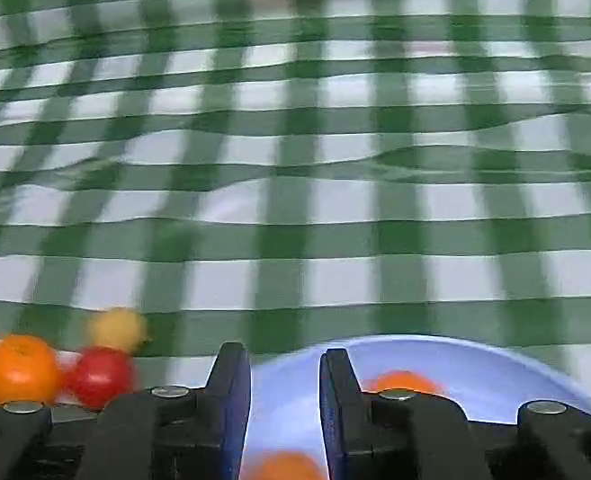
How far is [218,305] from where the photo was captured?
0.33 meters

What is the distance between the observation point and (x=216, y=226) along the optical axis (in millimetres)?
364

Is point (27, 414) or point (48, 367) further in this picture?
point (48, 367)

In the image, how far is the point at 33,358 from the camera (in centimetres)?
28.1

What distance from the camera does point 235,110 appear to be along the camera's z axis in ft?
1.46

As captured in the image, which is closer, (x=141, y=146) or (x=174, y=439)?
(x=174, y=439)

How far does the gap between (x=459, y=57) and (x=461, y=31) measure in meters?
0.04

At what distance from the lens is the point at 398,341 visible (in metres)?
0.27

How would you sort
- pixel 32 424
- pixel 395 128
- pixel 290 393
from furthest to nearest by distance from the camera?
pixel 395 128 → pixel 290 393 → pixel 32 424

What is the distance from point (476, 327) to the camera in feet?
0.98

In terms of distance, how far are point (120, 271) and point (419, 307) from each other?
0.506 feet

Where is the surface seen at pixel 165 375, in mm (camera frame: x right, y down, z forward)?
(-59, 63, 303)

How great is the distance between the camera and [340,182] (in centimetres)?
38.2

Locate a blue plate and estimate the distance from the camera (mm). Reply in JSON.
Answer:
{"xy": [544, 381], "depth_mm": 250}

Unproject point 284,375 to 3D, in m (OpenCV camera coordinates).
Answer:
(-0.004, 0.055, 0.268)

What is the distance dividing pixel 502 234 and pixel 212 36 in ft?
0.95

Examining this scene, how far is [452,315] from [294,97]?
20.7 centimetres

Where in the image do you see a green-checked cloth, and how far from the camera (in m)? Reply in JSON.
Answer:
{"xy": [472, 161], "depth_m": 0.386}

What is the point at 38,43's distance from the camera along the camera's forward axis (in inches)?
20.43
